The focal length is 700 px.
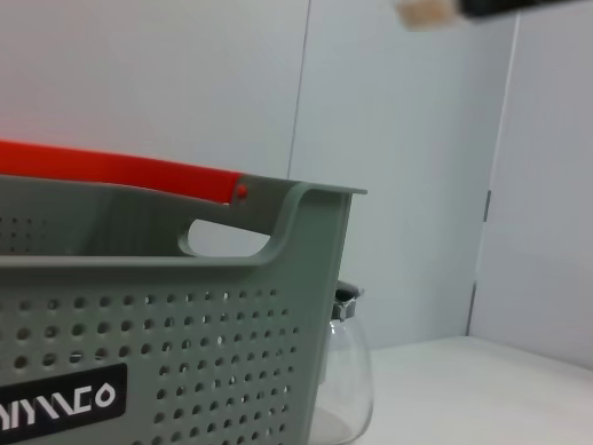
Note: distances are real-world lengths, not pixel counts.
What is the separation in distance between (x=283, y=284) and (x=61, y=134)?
27.0 centimetres

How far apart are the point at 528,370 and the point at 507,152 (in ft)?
0.98

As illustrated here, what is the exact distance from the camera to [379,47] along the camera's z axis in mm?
765

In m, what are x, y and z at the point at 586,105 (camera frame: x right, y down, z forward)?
(0.365, -0.147, 0.900)

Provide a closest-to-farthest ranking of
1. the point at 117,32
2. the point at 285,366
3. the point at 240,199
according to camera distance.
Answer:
the point at 285,366 < the point at 240,199 < the point at 117,32

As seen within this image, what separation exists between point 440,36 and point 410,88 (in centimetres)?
8.0

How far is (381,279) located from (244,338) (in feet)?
1.73

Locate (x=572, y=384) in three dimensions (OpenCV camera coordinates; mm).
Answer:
(312, 185, 801)

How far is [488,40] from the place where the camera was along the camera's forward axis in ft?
3.00

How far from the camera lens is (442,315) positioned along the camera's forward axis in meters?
0.94

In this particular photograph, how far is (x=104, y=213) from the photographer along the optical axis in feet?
1.73

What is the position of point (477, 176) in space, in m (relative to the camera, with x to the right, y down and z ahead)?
(0.244, -0.062, 0.951)

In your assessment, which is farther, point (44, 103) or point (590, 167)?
point (590, 167)

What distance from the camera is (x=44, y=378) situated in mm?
251

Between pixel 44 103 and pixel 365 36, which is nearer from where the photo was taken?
pixel 44 103

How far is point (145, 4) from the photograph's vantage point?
0.56m

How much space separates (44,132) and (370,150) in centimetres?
38.0

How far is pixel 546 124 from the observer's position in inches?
36.68

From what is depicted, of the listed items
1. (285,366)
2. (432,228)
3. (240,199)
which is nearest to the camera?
(285,366)

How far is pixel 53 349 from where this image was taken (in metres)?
0.25

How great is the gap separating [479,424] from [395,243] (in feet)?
0.90

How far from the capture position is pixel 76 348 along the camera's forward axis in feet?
0.85
